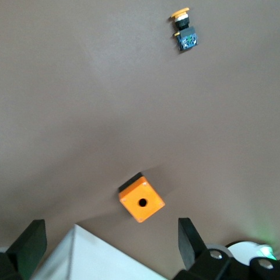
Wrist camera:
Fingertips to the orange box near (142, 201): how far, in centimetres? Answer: 36.7
